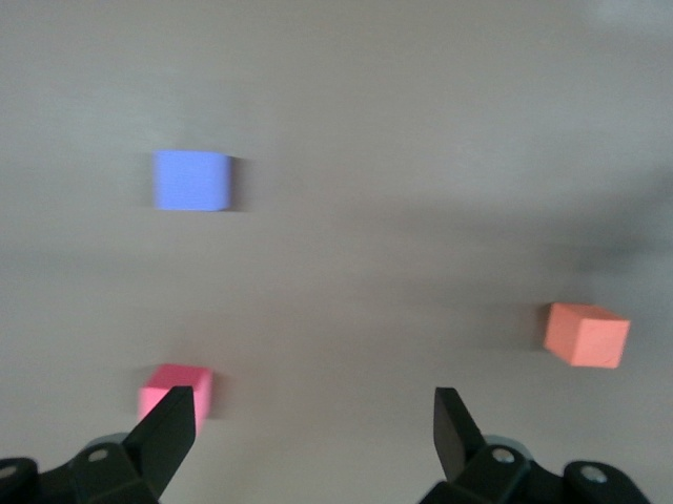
Question: Sorting the image centre and the purple-blue cube located at (192, 179) by x descending, which comes first, the object or the centre? Format: JSON
Answer: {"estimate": "the centre"}

Question: Which side of the red-pink cube located at (169, 375) is the midpoint between the orange block located at (585, 333) and the red-pink cube located at (169, 375), right or left? Format: JSON
Answer: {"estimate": "right"}

Question: Which direction word would mislead someone about where the orange block located at (585, 333) is relative to the purple-blue cube located at (192, 179), left or right? Format: JSON
Answer: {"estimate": "left"}

